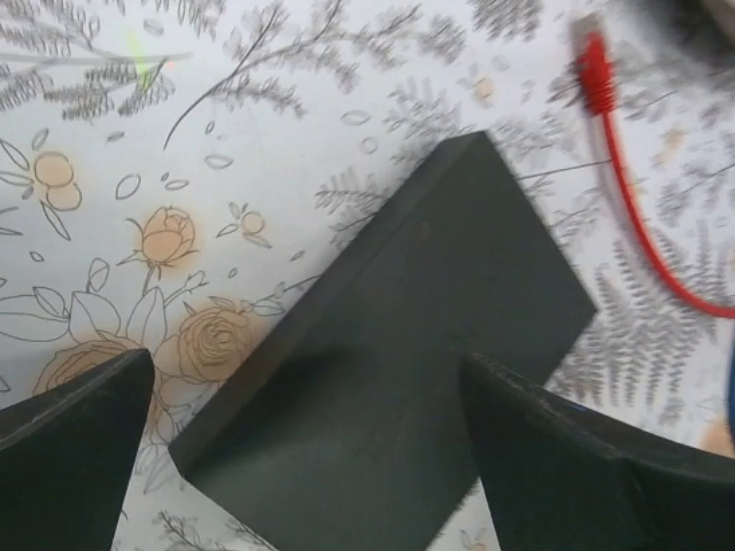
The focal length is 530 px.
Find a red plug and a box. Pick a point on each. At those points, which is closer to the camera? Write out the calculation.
Red plug: pixel (593, 73), depth ≈ 23.5 cm
Box: pixel (407, 378), depth ≈ 18.8 cm
Depths: 18.8 < 23.5
Answer: box
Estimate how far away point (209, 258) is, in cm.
17.8
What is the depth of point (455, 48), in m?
0.211
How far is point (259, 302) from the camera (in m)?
0.187
